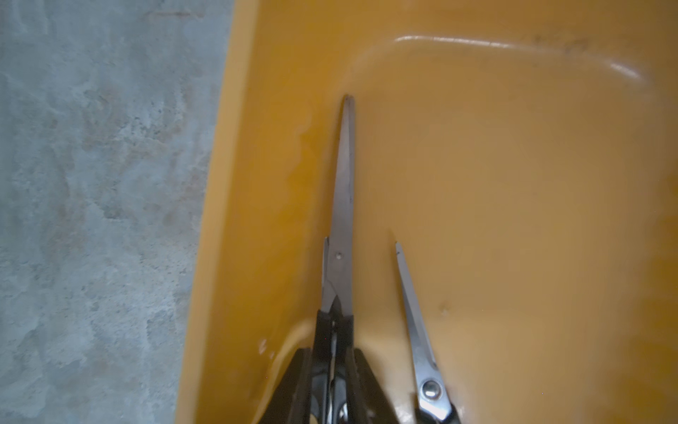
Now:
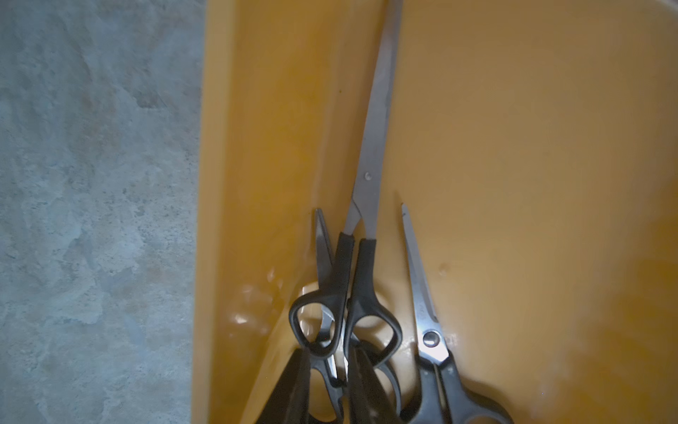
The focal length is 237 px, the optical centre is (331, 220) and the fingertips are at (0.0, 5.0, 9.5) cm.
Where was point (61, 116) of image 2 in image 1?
[39, 222]
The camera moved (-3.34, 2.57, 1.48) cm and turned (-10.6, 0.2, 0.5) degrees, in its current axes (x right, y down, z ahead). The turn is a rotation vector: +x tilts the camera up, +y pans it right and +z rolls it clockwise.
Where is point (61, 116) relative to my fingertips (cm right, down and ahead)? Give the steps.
Same point in image 1: (39, 222)
Lens distortion: small, but non-square pixels can throw off triangulation
Depth ≈ 11.6 cm
Right of the camera ≈ -13.2 cm
Down from the camera ≈ -4.8 cm
From the fingertips = (right, down, depth) - fingertips = (-13.2, -4.8, 11.6) - (0.0, 5.0, 9.5) = (-13.2, -9.8, 2.1) cm
Between the fingers? no
